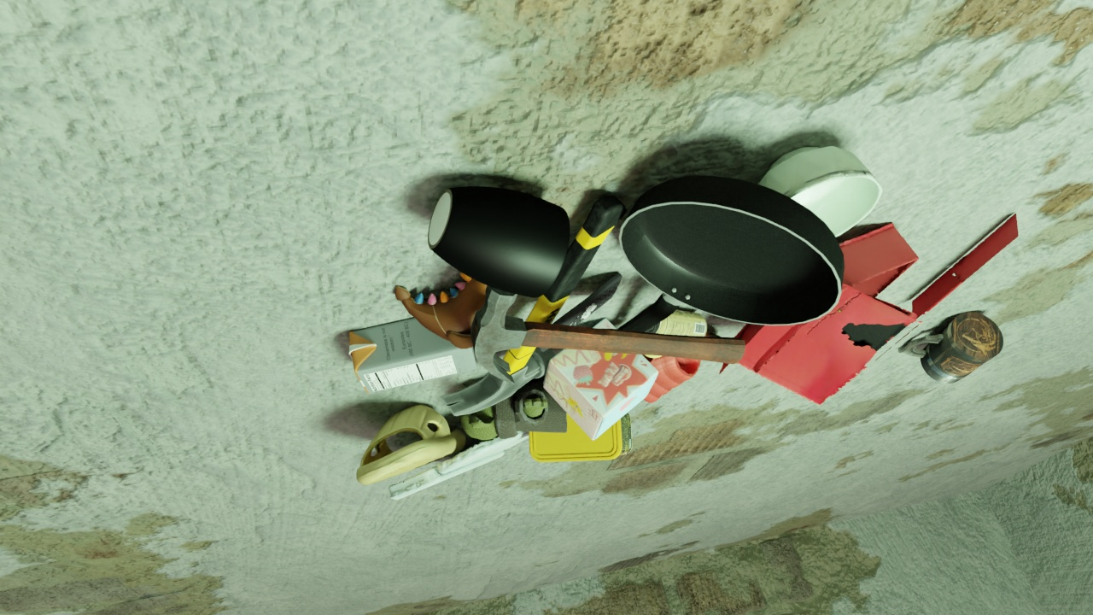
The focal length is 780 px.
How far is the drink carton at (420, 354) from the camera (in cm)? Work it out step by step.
Edge pixels: (355, 374), (472, 350)
Real size across the view: about 12.8 cm
Size in pixels = sqrt((472 - 355)^2 + (374 - 350)^2) = 119 px
Depth = focal length * real size / size in pixels = 780 * 12.8 / 119 = 83.9 cm
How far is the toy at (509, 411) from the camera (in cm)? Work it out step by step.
Edge pixels: (460, 424), (565, 413)
Real size across the view: about 13.7 cm
Size in pixels = sqrt((565 - 460)^2 + (424 - 413)^2) = 106 px
Depth = focal length * real size / size in pixels = 780 * 13.7 / 106 = 100.8 cm
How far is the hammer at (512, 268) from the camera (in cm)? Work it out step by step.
Edge pixels: (472, 187), (472, 413)
Real size across the view: about 23.4 cm
Size in pixels = 413 - 187 = 226 px
Depth = focal length * real size / size in pixels = 780 * 23.4 / 226 = 80.8 cm
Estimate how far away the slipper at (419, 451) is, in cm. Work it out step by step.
Edge pixels: (356, 477), (464, 435)
Real size across the view: about 15.4 cm
Size in pixels = sqrt((464 - 356)^2 + (477 - 435)^2) = 116 px
Depth = focal length * real size / size in pixels = 780 * 15.4 / 116 = 103.6 cm
